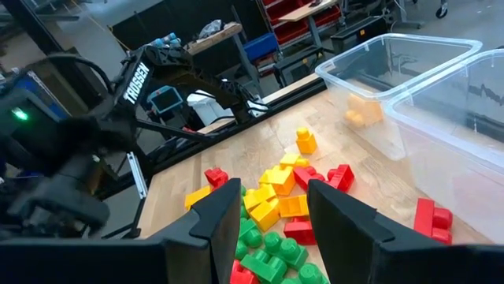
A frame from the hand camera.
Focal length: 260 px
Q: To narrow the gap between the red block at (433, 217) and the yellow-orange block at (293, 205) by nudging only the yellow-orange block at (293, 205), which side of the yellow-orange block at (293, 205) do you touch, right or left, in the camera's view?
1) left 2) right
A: 1) left
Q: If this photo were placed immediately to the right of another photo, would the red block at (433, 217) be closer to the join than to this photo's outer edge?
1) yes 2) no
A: 2) no
